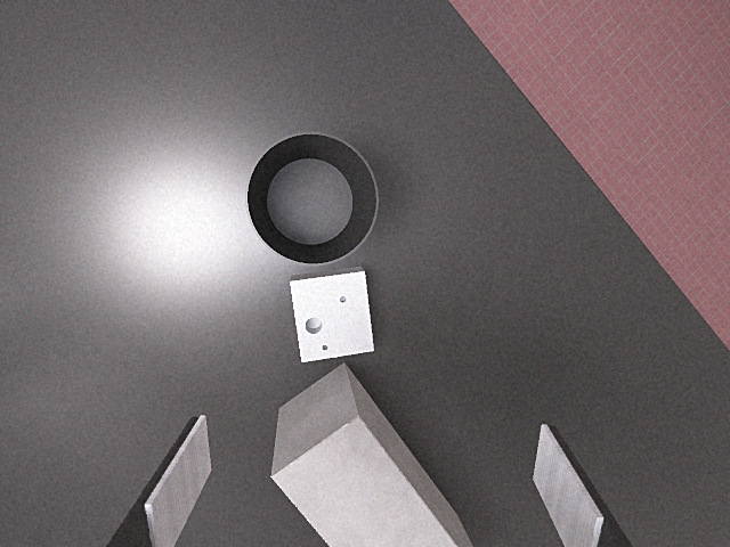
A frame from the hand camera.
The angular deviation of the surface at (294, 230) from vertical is 90 degrees.
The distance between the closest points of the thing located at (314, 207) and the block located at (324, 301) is 0.020 m.
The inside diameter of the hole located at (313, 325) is 0.012 m.
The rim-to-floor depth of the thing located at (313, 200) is 0.089 m.
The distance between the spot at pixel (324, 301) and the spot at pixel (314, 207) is 0.070 m.
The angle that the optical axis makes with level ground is 78 degrees.
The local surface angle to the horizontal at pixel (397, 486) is 0 degrees.
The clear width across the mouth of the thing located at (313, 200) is 0.069 m.
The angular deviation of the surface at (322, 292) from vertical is 90 degrees.
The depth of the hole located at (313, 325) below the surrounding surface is 0.015 m.
